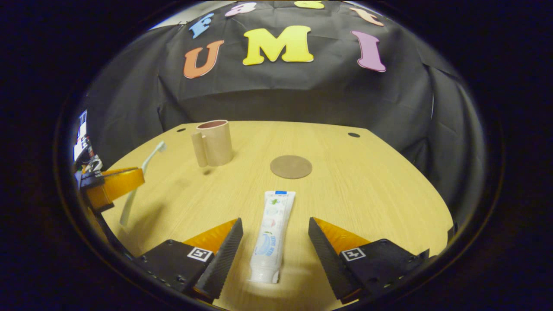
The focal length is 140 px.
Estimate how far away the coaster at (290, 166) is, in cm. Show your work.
True size ≈ 8.9 cm
Endpoints: (270, 166), (312, 166)
Apparent size = 312 − 270 = 42 px
Distance = focal length × true size / apparent size = 140 × 8.9 / 42 = 29.7 cm
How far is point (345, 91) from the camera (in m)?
0.498
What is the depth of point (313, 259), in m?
0.112
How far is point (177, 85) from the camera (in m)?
0.606
